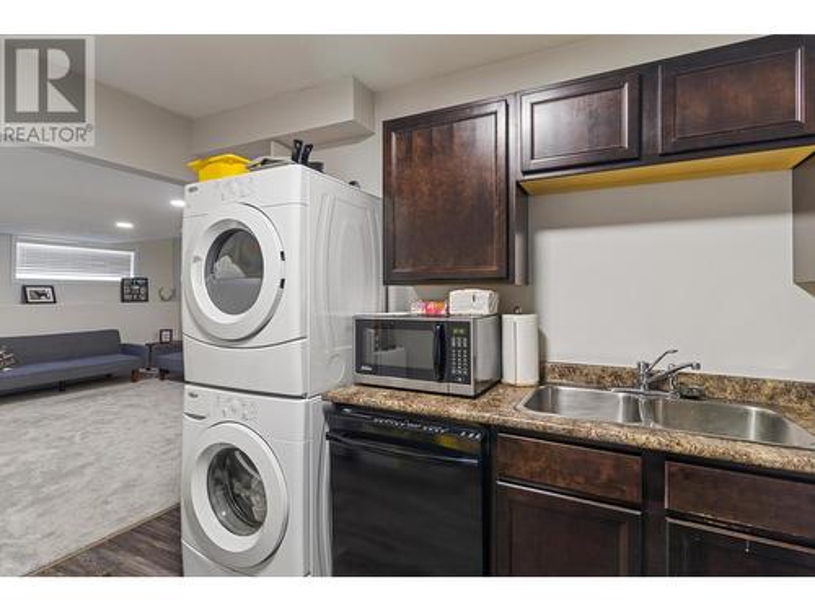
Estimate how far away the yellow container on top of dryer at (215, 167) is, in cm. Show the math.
Opposite edges: (192, 171), (251, 160)
Real size ≈ 28.2 cm
Apparent size = √((251 - 192)² + (171 - 160)²) = 60 px
Focal length ≈ 410 px
Distance = focal length × real size / apparent size = 410 × 28.2 / 60 = 192.7 cm
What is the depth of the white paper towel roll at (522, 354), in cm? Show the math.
Opposite edges: (520, 313), (521, 386)
Real size ≈ 32.8 cm
Apparent size = √((521 - 520)² + (386 - 313)²) = 73 px
Distance = focal length × real size / apparent size = 410 × 32.8 / 73 = 184.2 cm
